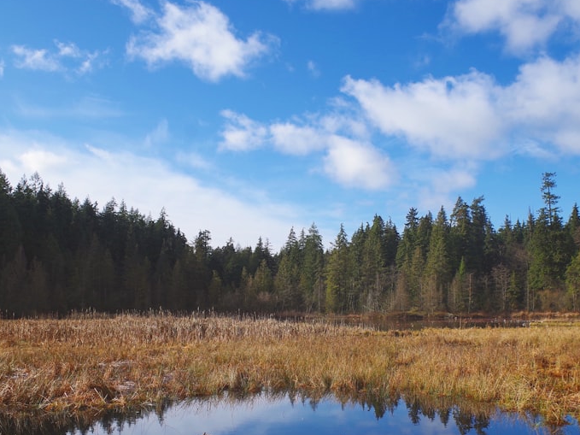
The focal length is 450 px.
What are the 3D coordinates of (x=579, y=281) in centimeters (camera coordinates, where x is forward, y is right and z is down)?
(5938, 4073, 899)

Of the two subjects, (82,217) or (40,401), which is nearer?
(40,401)

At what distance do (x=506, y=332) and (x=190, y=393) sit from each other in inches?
760

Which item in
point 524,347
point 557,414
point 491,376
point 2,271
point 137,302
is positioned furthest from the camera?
point 137,302

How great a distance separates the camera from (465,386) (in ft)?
37.4

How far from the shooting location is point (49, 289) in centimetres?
5435

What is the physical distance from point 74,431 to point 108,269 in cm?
5839

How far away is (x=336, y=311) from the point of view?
72.2 m

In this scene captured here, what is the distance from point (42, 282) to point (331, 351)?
44.4m

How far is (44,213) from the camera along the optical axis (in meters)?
74.3

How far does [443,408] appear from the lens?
10255mm

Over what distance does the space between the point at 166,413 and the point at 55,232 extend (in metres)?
70.3

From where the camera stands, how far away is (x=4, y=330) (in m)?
18.8

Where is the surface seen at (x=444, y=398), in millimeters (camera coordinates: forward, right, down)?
(11189, 4055, 4749)

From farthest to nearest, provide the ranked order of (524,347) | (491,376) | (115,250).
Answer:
(115,250) > (524,347) > (491,376)

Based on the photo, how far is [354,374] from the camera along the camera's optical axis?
42.8 feet

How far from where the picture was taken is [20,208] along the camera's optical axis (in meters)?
68.7

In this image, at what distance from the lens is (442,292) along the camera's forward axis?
213 ft

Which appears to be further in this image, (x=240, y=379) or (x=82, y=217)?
(x=82, y=217)

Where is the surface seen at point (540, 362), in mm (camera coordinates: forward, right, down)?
(13131, 7810, 4529)

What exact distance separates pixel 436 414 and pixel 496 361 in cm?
470

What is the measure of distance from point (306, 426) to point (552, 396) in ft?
19.3

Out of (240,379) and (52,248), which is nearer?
(240,379)
